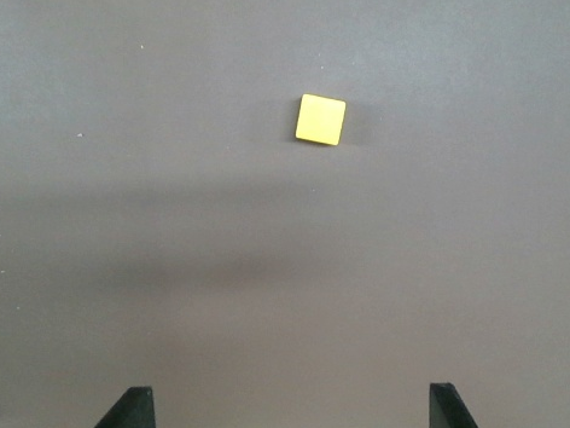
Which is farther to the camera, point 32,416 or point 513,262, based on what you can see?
point 32,416

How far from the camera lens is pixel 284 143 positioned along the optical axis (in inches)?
23.30

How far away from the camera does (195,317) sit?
64.9 cm

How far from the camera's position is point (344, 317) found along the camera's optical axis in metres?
0.632

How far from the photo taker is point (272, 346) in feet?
2.128

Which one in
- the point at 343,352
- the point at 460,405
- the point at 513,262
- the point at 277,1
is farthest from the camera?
the point at 343,352

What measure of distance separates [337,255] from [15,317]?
0.452 metres

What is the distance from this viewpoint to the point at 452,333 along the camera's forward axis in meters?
0.625

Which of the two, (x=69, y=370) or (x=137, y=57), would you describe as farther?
(x=69, y=370)

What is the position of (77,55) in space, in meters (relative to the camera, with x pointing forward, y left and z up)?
(0.590, 0.251, 0.193)

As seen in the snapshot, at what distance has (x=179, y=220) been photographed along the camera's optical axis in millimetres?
623

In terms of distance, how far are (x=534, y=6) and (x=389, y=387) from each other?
0.528m

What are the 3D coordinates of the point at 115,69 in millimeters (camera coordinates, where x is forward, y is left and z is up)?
(590, 206, 176)

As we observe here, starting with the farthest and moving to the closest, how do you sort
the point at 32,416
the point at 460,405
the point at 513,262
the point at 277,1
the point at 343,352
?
the point at 32,416, the point at 343,352, the point at 513,262, the point at 277,1, the point at 460,405

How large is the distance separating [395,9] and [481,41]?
111mm

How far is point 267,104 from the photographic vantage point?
58.4 centimetres

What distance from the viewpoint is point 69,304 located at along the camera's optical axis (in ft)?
2.158

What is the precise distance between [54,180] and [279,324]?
348 millimetres

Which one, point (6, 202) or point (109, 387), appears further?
point (109, 387)

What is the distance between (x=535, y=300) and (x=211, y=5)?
563mm

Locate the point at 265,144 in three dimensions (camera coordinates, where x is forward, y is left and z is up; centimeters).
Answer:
(59.4, 2.4, 8.7)

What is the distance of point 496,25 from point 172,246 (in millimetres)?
492

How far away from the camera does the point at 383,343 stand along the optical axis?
2.085 feet
